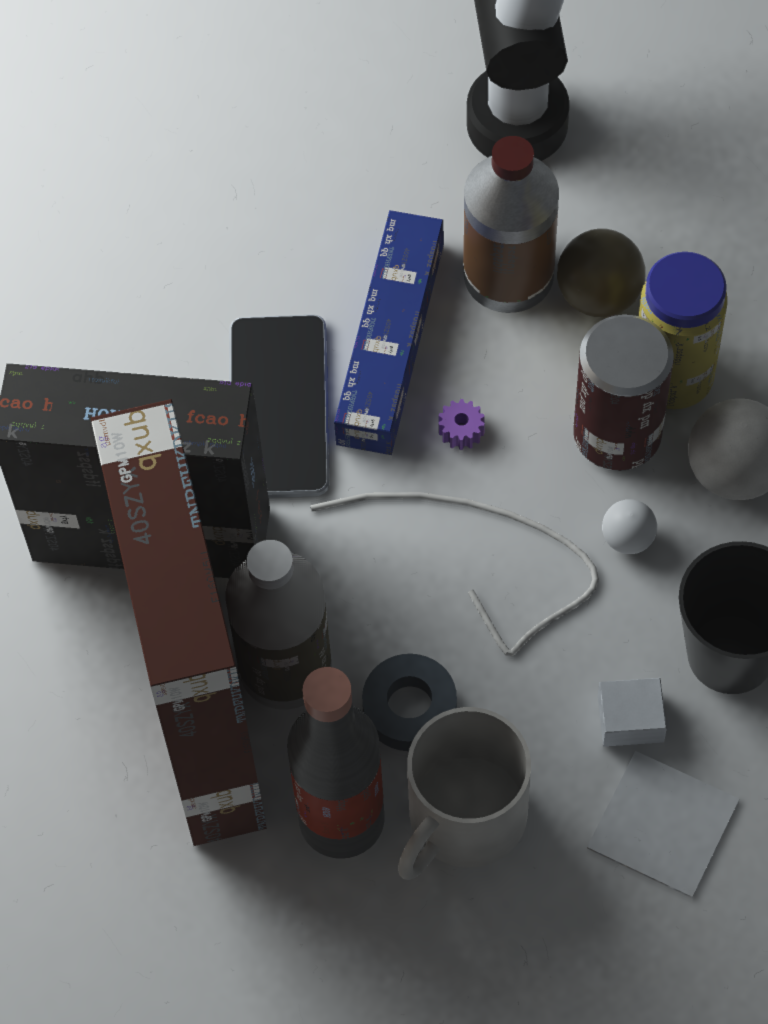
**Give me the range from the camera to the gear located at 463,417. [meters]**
1.95 m.

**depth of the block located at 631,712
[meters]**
1.83 m.

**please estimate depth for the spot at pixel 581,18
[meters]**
2.13 m.

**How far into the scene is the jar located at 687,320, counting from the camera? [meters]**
1.84 m.

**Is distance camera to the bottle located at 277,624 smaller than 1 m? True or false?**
False.

